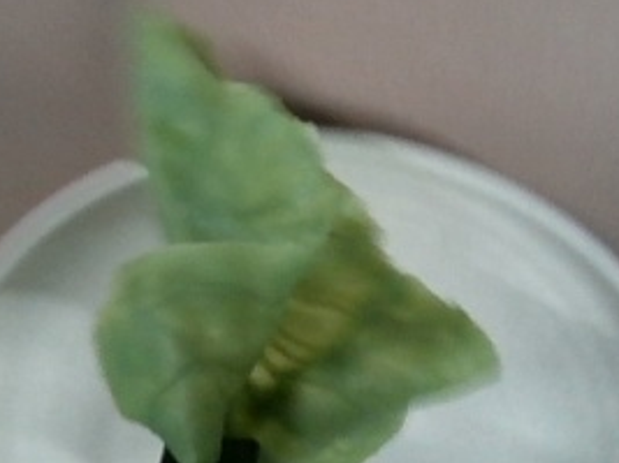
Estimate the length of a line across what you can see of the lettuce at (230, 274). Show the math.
Real span ≈ 5.4 cm
Endpoints: (107, 382), (339, 180)
Span in pixels = √((339 − 107)² + (382 − 180)²) = 308 px
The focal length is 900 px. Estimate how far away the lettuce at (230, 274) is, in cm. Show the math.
Distance = focal length × real span ÷ span in pixels = 900 × 5.4 ÷ 308 = 15.8 cm
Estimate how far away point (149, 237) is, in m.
0.219
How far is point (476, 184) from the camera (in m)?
0.201
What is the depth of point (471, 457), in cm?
23.3
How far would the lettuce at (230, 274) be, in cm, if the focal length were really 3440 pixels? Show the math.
Distance = focal length × real span ÷ span in pixels = 3440 × 5.4 ÷ 308 = 60.3 cm
